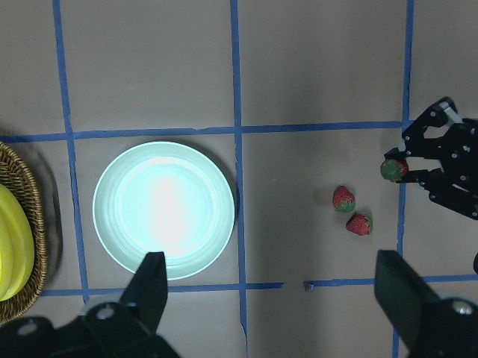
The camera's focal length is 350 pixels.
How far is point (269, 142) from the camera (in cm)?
49.5
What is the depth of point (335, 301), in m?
0.535
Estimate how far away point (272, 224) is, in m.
0.514
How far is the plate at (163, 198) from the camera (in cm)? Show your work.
True span ≈ 19.6 cm
Edges: (94, 195), (233, 223)
Span in the image = √((233 - 94)² + (223 - 195)²) = 142 px
Depth = focal length · true span / span in the image = 350 · 19.6 / 142 = 48.3 cm
